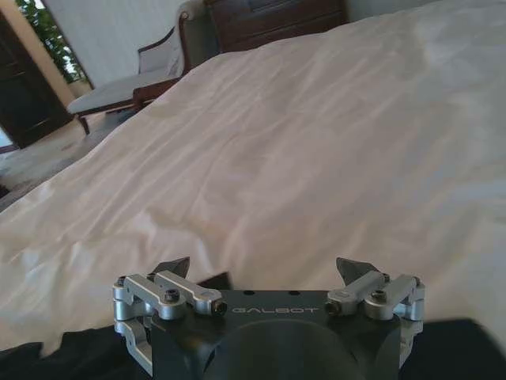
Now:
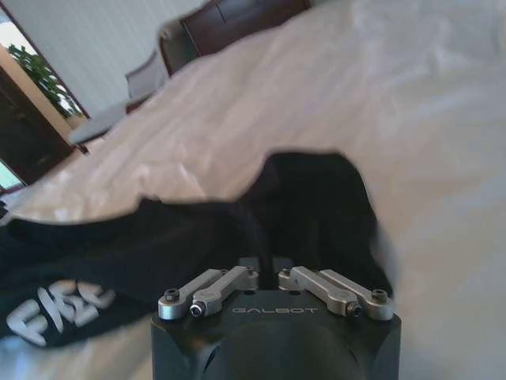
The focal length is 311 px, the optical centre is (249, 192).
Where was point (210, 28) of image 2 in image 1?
[236, 14]
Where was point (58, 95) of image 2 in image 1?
[64, 58]
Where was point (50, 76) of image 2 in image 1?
[57, 36]
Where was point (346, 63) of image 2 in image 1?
[436, 123]
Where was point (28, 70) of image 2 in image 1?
[34, 26]
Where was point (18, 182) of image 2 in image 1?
[10, 144]
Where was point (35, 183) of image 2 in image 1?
[28, 147]
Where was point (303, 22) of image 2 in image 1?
[352, 35]
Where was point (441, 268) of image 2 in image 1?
out of view
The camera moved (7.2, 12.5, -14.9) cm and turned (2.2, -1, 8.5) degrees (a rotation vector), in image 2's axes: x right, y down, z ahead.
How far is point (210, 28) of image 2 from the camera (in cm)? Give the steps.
Same point in image 1: (236, 14)
Lens distortion: small
Corrected for the turn = (236, 14) rotated by (-2.2, 1, -8.5) degrees = (217, 33)
Disparity in x = 217 - 210 = 7 px, too small to triangulate
Estimated depth ~ 283.7 cm
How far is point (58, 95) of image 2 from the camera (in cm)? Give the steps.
Same point in image 1: (64, 58)
Lens distortion: small
Corrected for the turn = (64, 58) rotated by (-2.2, 1, -8.5) degrees = (57, 101)
Disparity in y = 101 - 95 = 6 px, too small to triangulate
Estimated depth ~ 454.8 cm
